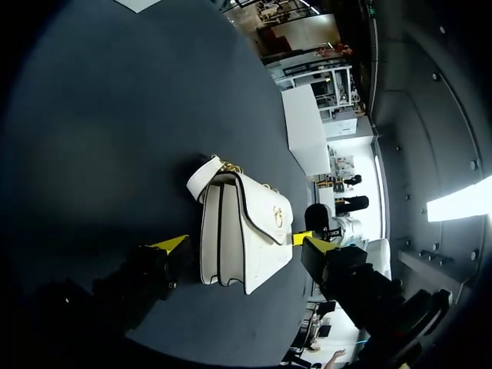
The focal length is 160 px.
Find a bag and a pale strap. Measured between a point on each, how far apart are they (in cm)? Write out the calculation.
Bag: at (247, 222), depth ≈ 17.2 cm
Pale strap: at (198, 181), depth ≈ 16.5 cm
Offset in the image plane ≈ 6.7 cm
Depth offset = 17.2 − 16.5 = 0.7 cm
Total distance = √(offset in the image plane² + depth offset²) = √(6.7² + 0.7²) = 6.7 cm
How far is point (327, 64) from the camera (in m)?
2.17
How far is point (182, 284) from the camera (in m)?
0.15
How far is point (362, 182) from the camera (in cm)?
418.9
